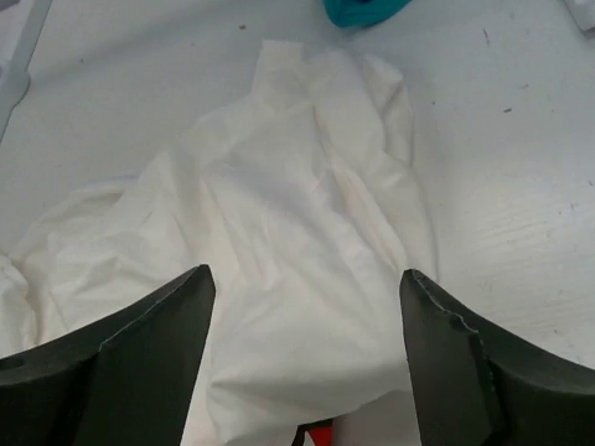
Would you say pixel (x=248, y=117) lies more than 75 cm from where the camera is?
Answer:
No
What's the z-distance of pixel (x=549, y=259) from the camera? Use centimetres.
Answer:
Roughly 27.1 cm
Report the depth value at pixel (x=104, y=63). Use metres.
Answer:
Roughly 0.532 m
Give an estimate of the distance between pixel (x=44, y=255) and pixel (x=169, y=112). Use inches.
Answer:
Roughly 6.7 in
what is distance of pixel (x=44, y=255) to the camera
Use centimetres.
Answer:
Roughly 44.4 cm
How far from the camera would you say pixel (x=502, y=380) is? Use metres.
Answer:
Roughly 0.068 m
